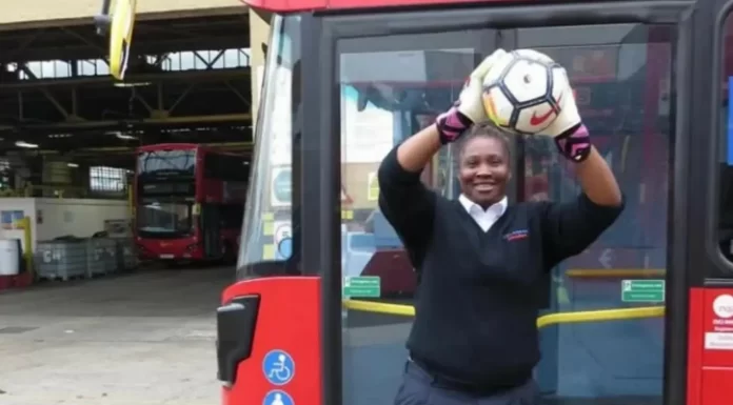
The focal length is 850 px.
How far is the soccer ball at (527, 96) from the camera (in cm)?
207.6
